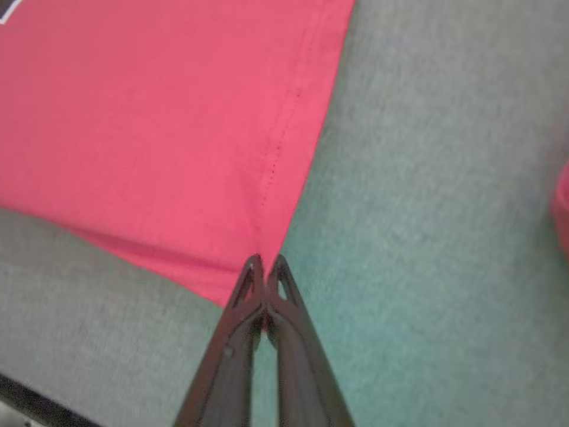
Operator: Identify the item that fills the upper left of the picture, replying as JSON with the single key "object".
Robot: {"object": "red cloth"}
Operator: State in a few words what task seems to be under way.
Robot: Gripping or folding a cloth
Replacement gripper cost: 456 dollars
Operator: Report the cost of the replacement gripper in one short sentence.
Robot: The replacement gripper costs 456 dollars.
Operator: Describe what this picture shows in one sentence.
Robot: A gripper's two dark jaws meet at the corner of a stitched red cloth lying on a grey-green surface, with another red item partly visible at the right edge.
Operator: Find the distance between the spot at pixel column 168, row 134 and the camera. Report lengths in m.
Robot: Around 0.139 m.
Operator: is the camera less than 0.2 m away from the point located at column 118, row 131
Reply YES or NO.
Robot: YES.
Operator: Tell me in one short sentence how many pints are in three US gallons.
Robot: There are 24 US pints in three US gallons.
Operator: From where this photo was taken, how far away is the spot at pixel column 204, row 48 in m?
Robot: Around 0.141 m.
